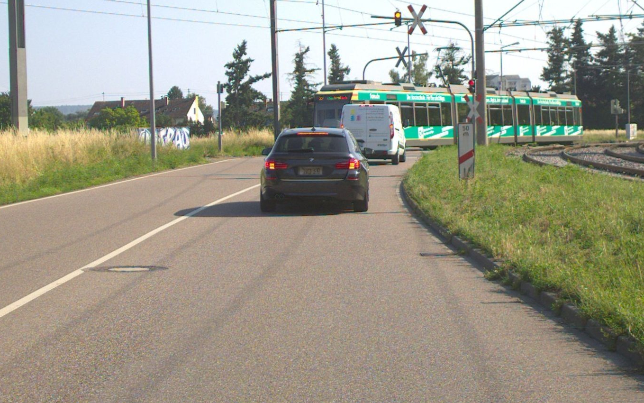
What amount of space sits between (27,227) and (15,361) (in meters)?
13.2

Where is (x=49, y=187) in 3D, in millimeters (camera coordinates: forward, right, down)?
(34114, -5729, -298)

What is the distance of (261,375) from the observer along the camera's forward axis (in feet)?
32.6

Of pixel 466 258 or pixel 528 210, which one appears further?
pixel 528 210

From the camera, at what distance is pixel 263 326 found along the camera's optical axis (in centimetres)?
1215

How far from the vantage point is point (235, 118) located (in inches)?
2822

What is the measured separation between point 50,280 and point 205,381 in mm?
6544

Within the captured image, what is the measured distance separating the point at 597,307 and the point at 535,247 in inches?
182

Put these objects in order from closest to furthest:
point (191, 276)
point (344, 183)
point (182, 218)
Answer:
point (191, 276) → point (182, 218) → point (344, 183)

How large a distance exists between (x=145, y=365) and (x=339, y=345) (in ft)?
4.95

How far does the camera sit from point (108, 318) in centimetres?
1265

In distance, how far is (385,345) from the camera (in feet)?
36.6

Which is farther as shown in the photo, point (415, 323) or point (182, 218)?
point (182, 218)

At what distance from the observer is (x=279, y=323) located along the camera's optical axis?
12.3 metres

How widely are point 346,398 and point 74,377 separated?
1.75 metres

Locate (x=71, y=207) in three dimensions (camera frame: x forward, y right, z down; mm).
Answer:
(28338, -4379, 116)

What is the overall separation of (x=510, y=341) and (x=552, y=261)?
10.7ft

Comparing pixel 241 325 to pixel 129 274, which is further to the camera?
pixel 129 274

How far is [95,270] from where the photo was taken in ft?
55.7

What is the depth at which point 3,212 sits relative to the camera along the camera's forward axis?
27.1m

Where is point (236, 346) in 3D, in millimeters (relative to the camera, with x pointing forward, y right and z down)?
(11094, -583, 981)

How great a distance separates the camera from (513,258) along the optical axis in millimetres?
17067

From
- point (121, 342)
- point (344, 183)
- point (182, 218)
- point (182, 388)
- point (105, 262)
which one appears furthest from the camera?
point (344, 183)
